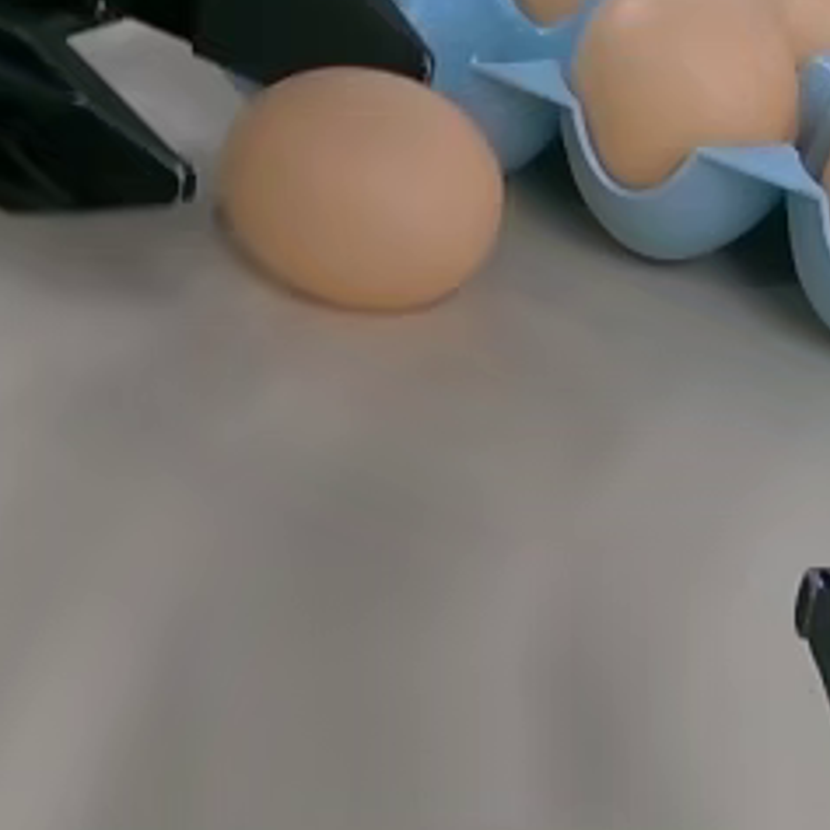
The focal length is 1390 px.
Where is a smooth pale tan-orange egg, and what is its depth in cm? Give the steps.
Position in the image: (355, 176)
Opposite edges: (226, 144), (495, 234)
Span in the image = √((495 − 226)² + (234 − 144)²) = 284 px
True span ≈ 5.0 cm
Distance from the camera = focal length × true span ÷ span in the image = 1390 × 5.0 ÷ 284 = 24.5 cm
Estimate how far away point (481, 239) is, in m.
0.242
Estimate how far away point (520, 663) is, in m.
0.185
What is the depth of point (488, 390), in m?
0.233
